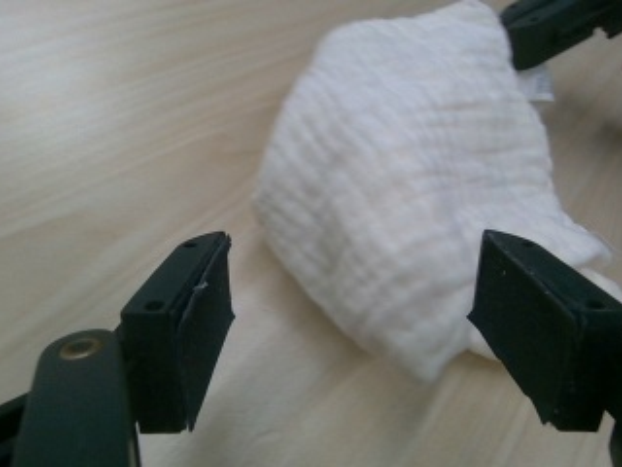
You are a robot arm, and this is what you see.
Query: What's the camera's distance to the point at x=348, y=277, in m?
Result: Roughly 0.134 m.
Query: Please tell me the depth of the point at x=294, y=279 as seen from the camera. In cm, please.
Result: 16.8 cm from the camera.
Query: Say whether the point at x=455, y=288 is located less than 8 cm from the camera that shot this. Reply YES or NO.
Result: NO.
